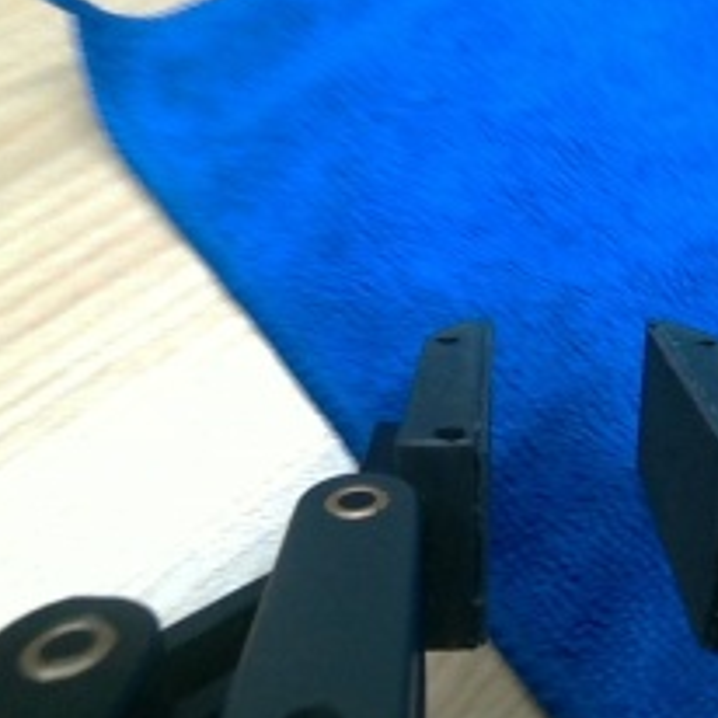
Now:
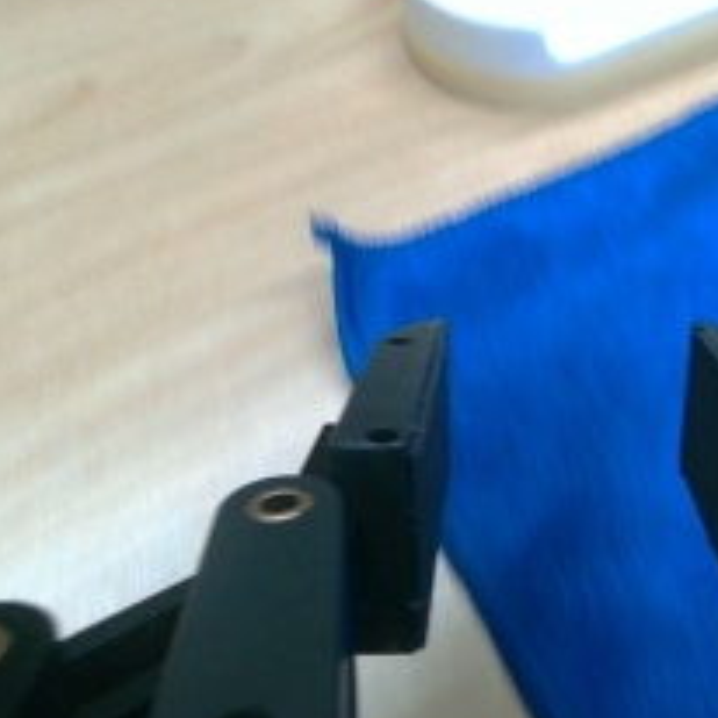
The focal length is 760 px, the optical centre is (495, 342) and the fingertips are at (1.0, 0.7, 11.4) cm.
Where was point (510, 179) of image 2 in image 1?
out of view
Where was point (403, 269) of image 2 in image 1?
[164, 46]
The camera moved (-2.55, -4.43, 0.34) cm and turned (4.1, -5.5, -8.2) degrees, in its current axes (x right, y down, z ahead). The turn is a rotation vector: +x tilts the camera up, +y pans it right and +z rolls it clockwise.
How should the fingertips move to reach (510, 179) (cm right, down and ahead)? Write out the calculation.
Match in image 1: out of view, so can't triangulate
Estimated depth ≈ 18.7 cm
Right of the camera = (x − centre x) × depth / focal length = (510 − 495) × 18.7 / 760 = 0.4 cm
Down from the camera = (y − centre y) × depth / focal length = (179 − 342) × 18.7 / 760 = -4.0 cm
From the fingertips = (right, down, depth) − fingertips = (0.4, -4.0, 18.7) − (1.0, 0.7, 11.4) = (-0.6, -4.7, 7.3) cm
Would the fingertips close on that exact spot? no
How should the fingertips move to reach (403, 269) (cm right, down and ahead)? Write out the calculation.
Match in image 1: (164, 46)
Lens distortion: small
Corrected for the turn = (164, 46) rotated by (-4.1, 5.5, 8.2) degrees = (293, 79)
Parallax in y = 79 − 269 = -190 px
Pixels from centre = 79 − 342 = -263 px
Depth = (focal length × move down − pixels from centre × move ahead) / parallax = (760 × (-4.43) − (-263) × 0.34) / (-190) = (-3366.8 − (-89.42)) / (-190) = -3277.38 / (-190) = 17.2 cm
Right of the camera = (x − centre x) × depth / focal length = (403 − 495) × 17.2 / 760 = -2.1 cm
Down from the camera = (y − centre y) × depth / focal length = (269 − 342) × 17.2 / 760 = -1.7 cm
From the fingertips = (right, down, depth) − fingertips = (-2.1, -1.7, 17.2) − (1.0, 0.7, 11.4) = (-3.1, -2.4, 5.8) cm
Would the fingertips close on that exact spot? no
